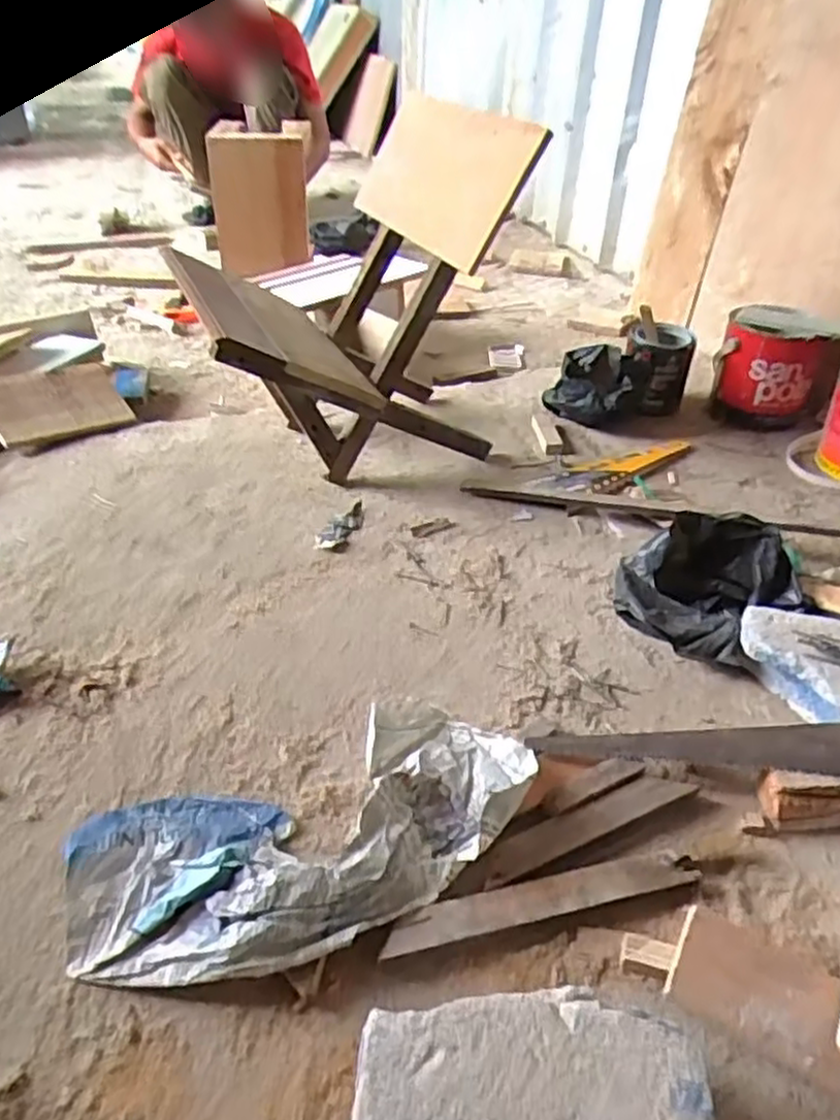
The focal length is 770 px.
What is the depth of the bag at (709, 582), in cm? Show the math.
Edge pixels: (612, 601), (806, 602)
True size ≈ 21.5 cm
Size in pixels = sqrt((806 - 612)^2 + (602 - 601)^2) = 194 px
Distance = focal length * true size / size in pixels = 770 * 21.5 / 194 = 85.3 cm
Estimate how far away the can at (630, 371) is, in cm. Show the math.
Edge pixels: (542, 394), (683, 394)
True size ≈ 23.3 cm
Size in pixels = 683 - 542 = 141 px
Distance = focal length * true size / size in pixels = 770 * 23.3 / 141 = 127.2 cm
